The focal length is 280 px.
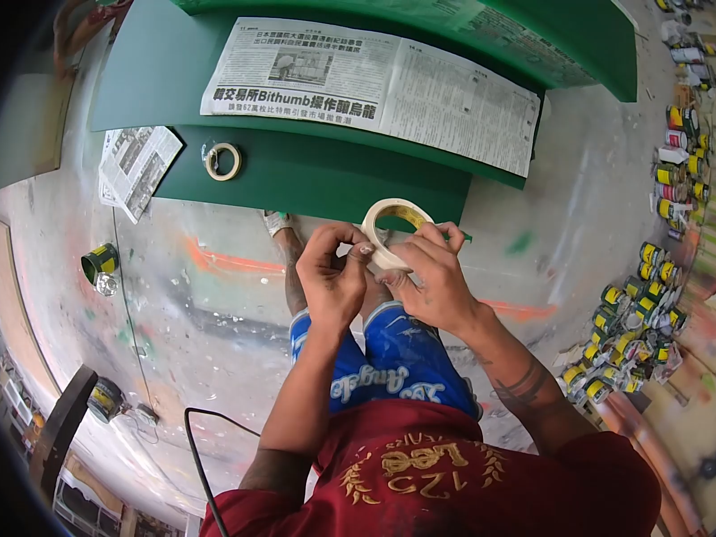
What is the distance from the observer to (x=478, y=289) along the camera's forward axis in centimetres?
134.5

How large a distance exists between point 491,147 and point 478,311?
1.061 feet

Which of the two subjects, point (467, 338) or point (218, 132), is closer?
point (467, 338)

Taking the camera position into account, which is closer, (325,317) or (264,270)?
(325,317)

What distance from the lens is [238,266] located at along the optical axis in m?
1.167

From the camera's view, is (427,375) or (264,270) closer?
(427,375)

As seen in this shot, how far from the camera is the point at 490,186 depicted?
3.564 ft

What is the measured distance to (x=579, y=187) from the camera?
3.549 ft

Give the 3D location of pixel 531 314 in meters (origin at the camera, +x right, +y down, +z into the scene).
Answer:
(1.056, 0.289, 1.428)

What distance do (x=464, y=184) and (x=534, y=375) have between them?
0.533 metres

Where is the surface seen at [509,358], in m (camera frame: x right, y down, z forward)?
(0.199, 0.122, 0.312)

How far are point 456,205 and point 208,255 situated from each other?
3.501 ft

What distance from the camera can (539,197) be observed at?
1110 mm

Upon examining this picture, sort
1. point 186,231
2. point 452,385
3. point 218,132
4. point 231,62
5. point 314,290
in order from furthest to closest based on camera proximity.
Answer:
point 186,231 → point 218,132 → point 452,385 → point 231,62 → point 314,290

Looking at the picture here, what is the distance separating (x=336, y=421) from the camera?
1.445 ft

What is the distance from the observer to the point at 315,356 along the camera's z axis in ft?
1.087

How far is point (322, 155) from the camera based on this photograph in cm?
65.1

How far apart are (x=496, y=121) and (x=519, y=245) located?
985 mm

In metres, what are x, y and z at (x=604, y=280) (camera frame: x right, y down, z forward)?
(1.684, 0.090, 1.325)

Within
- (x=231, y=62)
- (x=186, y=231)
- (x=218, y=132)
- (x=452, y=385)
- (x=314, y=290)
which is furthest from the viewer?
(x=186, y=231)

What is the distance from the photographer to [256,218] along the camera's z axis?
3.574ft

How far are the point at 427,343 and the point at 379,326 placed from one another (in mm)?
139

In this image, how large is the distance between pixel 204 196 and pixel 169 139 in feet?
0.693
